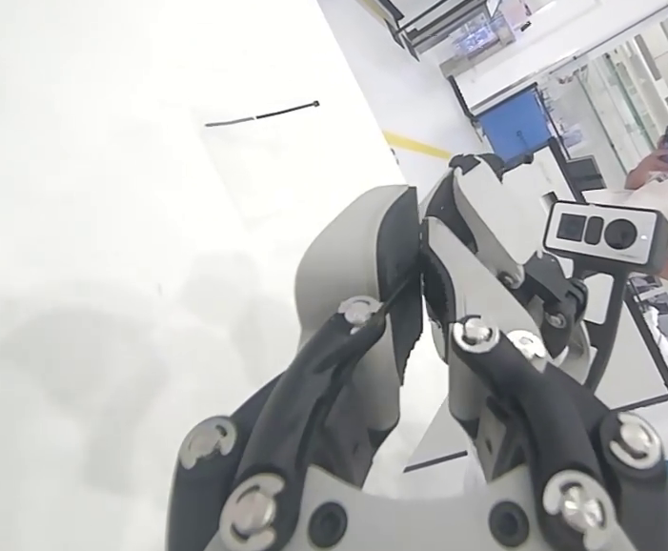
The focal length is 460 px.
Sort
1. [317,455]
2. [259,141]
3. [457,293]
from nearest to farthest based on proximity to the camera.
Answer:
[317,455] → [457,293] → [259,141]

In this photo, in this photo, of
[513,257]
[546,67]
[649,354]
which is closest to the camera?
[513,257]

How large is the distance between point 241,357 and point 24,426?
10.5 centimetres

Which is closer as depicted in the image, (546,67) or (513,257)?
(513,257)

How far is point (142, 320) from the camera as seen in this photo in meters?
0.232

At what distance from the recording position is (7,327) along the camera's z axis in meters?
0.188

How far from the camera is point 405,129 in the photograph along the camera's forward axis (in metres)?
2.729

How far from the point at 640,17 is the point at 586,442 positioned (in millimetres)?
3575

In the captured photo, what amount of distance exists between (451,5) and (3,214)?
13.327 feet

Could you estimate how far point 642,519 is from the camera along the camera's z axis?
0.060 m

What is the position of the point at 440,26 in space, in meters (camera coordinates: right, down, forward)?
(0.904, -2.158, 3.414)

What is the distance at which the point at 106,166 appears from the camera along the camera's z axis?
9.64 inches

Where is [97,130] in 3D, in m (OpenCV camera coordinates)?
(-0.124, -0.079, 0.249)

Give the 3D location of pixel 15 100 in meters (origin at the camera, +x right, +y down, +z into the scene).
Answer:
(-0.145, -0.082, 0.219)

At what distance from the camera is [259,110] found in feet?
1.263

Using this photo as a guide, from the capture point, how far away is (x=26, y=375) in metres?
0.187

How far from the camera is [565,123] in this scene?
376.2cm

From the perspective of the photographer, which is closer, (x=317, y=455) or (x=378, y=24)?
(x=317, y=455)

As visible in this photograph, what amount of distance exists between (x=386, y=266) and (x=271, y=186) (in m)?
0.265

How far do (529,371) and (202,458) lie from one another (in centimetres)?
5.9

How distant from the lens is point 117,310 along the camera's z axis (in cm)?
22.4

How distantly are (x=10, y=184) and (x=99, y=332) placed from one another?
7.2 centimetres

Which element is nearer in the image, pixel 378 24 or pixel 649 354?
pixel 649 354
